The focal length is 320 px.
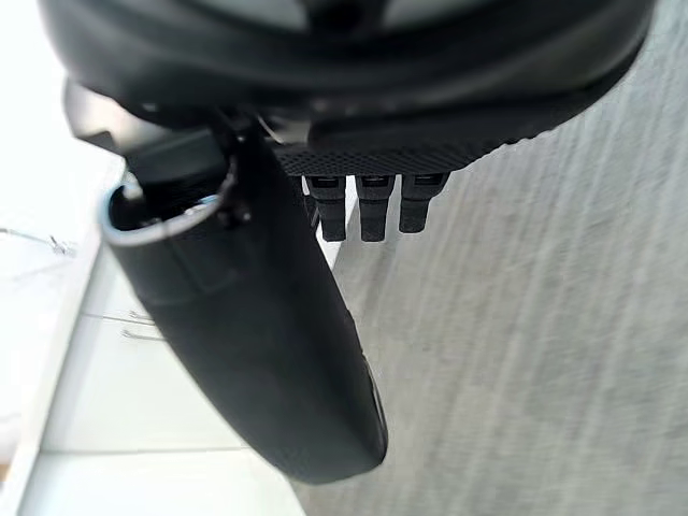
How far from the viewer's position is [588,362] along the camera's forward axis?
56.7 cm

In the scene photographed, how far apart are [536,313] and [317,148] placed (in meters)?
0.716

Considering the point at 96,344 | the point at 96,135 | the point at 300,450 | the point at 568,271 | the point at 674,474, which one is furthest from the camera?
the point at 96,344

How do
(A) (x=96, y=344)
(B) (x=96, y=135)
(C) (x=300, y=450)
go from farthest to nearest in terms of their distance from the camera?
(A) (x=96, y=344), (C) (x=300, y=450), (B) (x=96, y=135)

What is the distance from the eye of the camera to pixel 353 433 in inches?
2.98

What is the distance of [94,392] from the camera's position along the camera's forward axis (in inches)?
35.93

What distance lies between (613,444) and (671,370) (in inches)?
5.80

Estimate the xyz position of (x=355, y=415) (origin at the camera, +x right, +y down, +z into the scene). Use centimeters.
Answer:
(0.2, 3.6, 7.5)

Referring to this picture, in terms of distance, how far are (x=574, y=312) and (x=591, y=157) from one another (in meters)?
0.315

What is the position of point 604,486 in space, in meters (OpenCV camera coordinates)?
(0.406, 0.356, 0.500)

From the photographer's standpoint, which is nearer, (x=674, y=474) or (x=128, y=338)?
(x=674, y=474)

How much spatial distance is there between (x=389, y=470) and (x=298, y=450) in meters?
0.912

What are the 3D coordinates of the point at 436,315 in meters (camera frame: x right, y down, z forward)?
(0.232, 0.142, 0.844)

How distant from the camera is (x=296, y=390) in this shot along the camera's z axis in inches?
2.52

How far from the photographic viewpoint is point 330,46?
0.042 m

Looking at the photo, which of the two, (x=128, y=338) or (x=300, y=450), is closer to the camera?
(x=300, y=450)

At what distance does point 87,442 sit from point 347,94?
127.0 cm

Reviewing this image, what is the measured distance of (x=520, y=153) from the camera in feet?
2.561

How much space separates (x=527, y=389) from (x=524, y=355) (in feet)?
0.213

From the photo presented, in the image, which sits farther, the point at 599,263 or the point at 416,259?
the point at 416,259

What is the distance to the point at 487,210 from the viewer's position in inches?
31.90

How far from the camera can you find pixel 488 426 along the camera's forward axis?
66.9 centimetres

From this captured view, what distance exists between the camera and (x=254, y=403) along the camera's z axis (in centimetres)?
6.4
